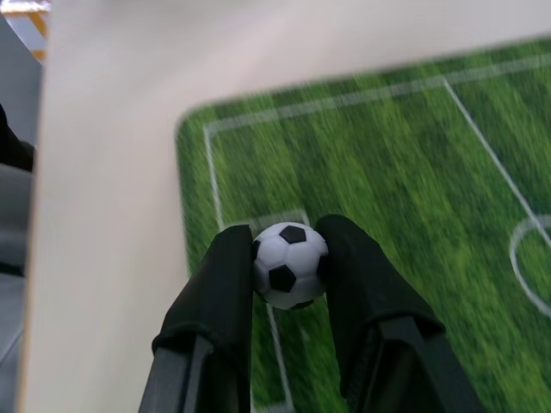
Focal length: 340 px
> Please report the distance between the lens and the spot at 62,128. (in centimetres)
15.6
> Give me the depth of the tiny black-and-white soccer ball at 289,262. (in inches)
3.3
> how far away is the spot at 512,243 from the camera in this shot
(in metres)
0.117
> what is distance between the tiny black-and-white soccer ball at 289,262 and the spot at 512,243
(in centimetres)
8.7
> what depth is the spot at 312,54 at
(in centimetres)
17.3
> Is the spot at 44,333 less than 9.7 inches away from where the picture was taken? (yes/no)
yes
